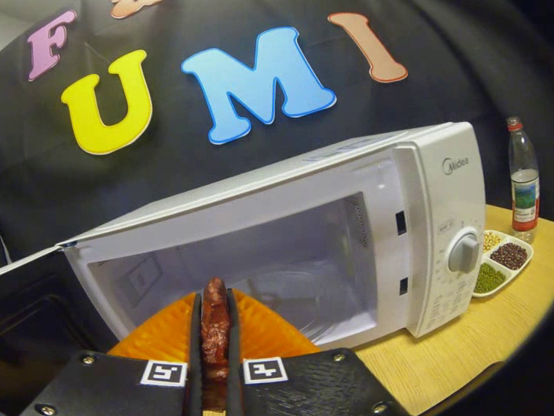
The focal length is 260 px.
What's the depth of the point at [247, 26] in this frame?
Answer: 54.3 cm from the camera.
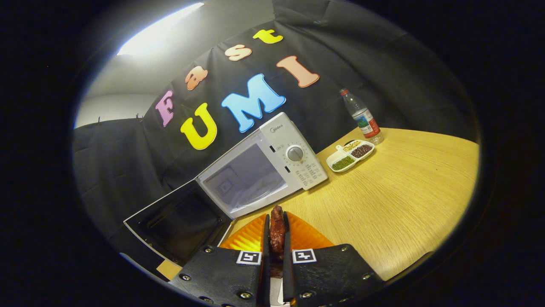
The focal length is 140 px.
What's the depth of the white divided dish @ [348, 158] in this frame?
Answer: 39.7 cm from the camera.
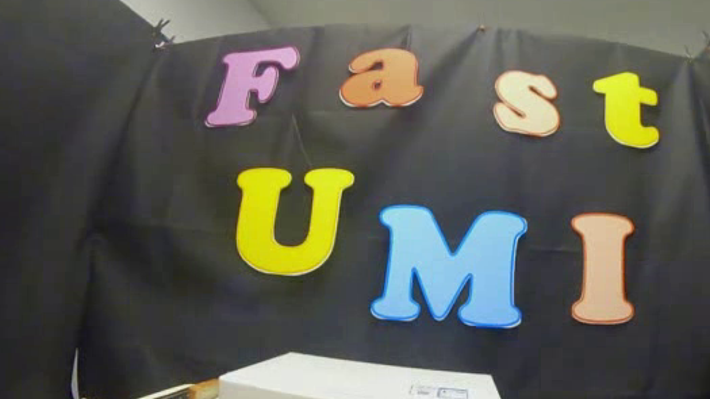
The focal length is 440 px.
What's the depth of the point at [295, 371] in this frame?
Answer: 64.9 cm from the camera.
